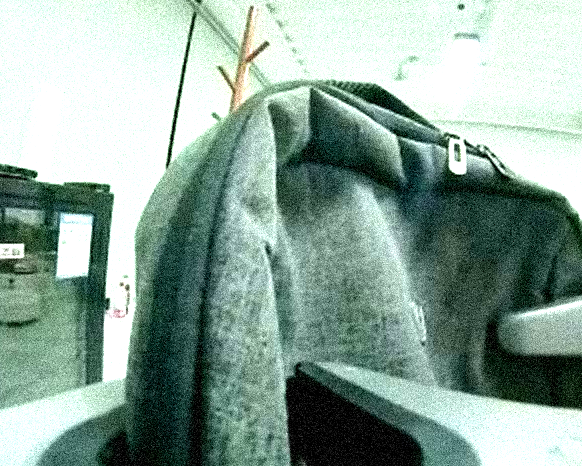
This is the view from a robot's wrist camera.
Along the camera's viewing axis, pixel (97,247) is forty-seven centimetres out.
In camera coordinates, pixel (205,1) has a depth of one hundred eighty centimetres.
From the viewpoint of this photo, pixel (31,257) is thirty-four centimetres away.
